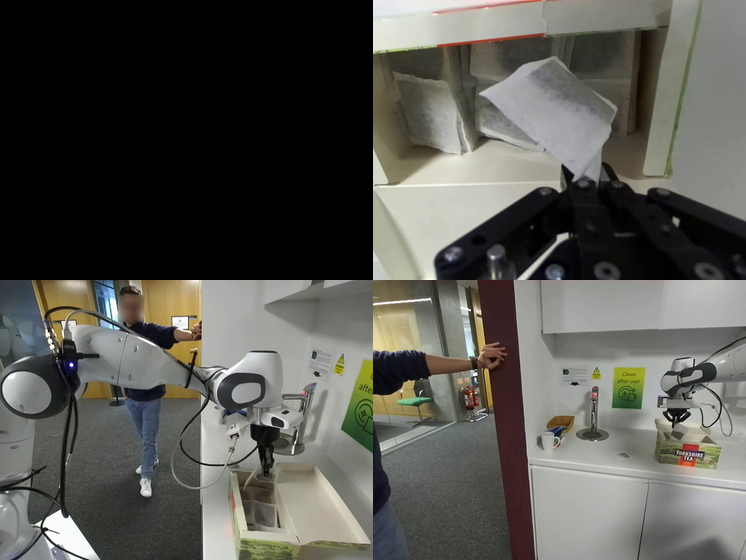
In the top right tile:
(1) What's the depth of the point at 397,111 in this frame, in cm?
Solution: Around 25.0 cm
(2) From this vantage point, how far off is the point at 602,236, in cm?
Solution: Around 8.8 cm
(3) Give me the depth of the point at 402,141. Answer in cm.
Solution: Around 26.0 cm
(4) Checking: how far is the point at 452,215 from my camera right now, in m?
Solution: Around 0.251 m
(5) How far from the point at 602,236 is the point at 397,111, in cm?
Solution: Around 23.4 cm
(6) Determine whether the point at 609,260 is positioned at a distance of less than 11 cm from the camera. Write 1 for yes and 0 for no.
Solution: 1
